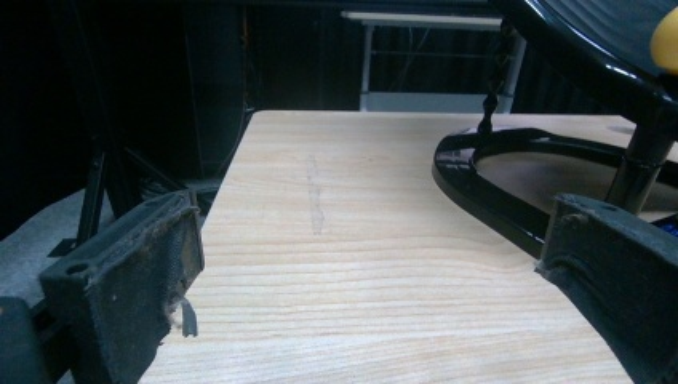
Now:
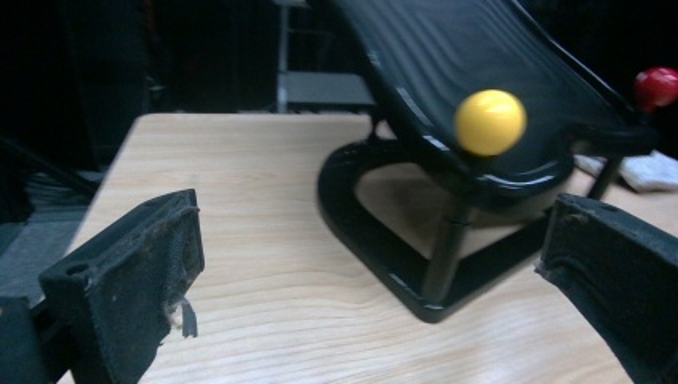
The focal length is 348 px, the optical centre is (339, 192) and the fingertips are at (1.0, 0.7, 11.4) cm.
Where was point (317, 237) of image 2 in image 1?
[444, 209]
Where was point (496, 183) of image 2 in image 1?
out of view
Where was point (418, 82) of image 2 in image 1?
[583, 16]
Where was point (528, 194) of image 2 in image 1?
out of view
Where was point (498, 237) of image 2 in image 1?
[660, 218]
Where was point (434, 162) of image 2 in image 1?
[619, 93]
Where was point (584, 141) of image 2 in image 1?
out of view
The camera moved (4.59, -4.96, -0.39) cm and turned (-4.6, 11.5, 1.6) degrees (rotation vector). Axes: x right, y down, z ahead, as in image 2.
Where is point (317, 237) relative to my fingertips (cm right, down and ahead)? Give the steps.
Match in image 1: (444, 209)
Lens distortion: small
Without the rotation = (444, 209) rotated by (4.6, -11.5, -1.6) degrees = (371, 179)
Shift in y = 179 - 237 = -58 px
Pixels from centre = 179 - 192 = -13 px
Depth = (focal length · move down - pixels from centre · move ahead) / shift = (348 · (-4.96) - (-13) · (-0.39)) / (-58) = (-1726.08 - 5.07) / (-58) = -1731.15 / (-58) = 29.8 cm
Right of the camera = (x - centre x) · depth / focal length = (317 - 339) · 29.8 / 348 = -1.9 cm
Down from the camera = (y - centre y) · depth / focal length = (237 - 192) · 29.8 / 348 = 3.9 cm
Offset = (right, down, depth) - fingertips = (-1.9, 3.9, 29.8) - (1.0, 0.7, 11.4) = (-2.9, 3.2, 18.4) cm
Between the fingers? no
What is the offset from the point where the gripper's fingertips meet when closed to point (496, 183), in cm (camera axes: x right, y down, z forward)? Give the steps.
Match in image 1: out of view, so can't triangulate
Estimated depth ≈ 18.3 cm
Right of the camera = (x - centre x) · depth / focal length = (496 - 339) · 18.3 / 348 = 8.3 cm
Down from the camera = (y - centre y) · depth / focal length = (183 - 192) · 18.3 / 348 = -0.5 cm
Offset = (right, down, depth) - fingertips = (8.3, -0.5, 18.3) - (1.0, 0.7, 11.4) = (7.3, -1.2, 6.9) cm
Between the fingers? no
